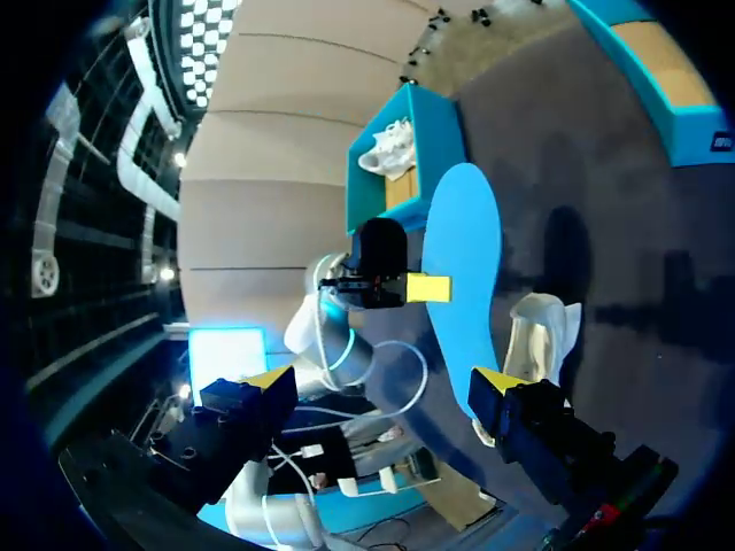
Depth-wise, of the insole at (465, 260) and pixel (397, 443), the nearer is the insole at (465, 260).
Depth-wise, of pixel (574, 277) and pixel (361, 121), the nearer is pixel (574, 277).
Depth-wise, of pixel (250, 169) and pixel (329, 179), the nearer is pixel (250, 169).
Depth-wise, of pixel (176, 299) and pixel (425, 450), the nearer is pixel (425, 450).
